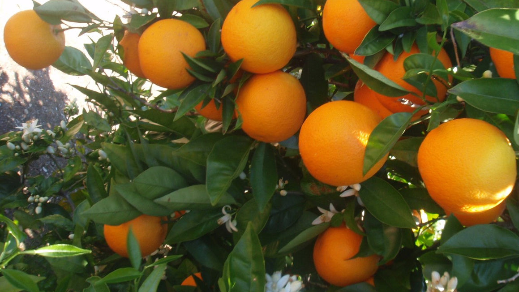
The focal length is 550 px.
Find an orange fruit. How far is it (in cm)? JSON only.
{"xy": [467, 166], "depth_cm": 45.3}
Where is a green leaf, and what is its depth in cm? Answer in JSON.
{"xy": [512, 32], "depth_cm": 42.2}
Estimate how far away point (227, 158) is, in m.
0.601
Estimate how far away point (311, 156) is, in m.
0.533
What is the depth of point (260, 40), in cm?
55.5
